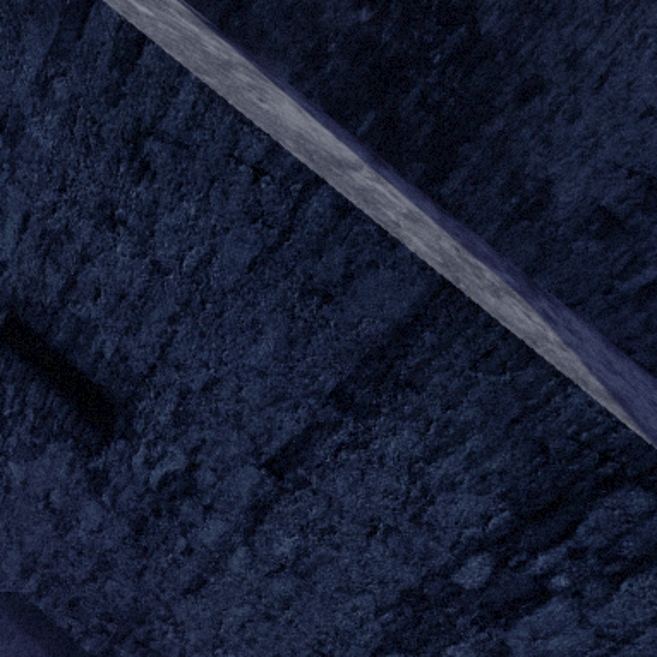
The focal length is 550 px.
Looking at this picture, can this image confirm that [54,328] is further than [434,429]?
Yes

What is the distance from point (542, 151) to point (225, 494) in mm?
3286

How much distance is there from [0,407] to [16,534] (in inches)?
36.4

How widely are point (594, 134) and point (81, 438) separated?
12.8ft

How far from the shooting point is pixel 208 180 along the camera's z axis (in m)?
2.39

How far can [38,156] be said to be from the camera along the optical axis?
102 inches

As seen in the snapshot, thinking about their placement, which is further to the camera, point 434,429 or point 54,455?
point 54,455

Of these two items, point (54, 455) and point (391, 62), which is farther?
point (391, 62)

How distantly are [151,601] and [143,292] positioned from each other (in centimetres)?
191

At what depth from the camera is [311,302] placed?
2.39 meters

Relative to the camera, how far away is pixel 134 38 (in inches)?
92.0

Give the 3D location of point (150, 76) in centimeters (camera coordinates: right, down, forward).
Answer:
(-75, -102, 236)

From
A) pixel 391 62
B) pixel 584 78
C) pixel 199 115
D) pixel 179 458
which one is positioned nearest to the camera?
pixel 199 115

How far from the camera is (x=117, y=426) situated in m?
2.83

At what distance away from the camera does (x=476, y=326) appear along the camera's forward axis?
224 cm

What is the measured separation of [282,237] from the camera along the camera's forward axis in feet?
7.74

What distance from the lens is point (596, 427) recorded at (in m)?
2.20

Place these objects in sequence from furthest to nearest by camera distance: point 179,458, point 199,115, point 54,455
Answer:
point 54,455 > point 179,458 > point 199,115

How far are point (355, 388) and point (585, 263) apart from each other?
271cm

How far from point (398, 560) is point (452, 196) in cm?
291

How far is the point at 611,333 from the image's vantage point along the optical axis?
14.5 feet

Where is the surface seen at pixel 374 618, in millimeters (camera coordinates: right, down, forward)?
(235, 1488, 2669)

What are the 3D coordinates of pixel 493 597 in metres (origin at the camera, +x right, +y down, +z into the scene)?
(0.75, 1.25, 2.47)
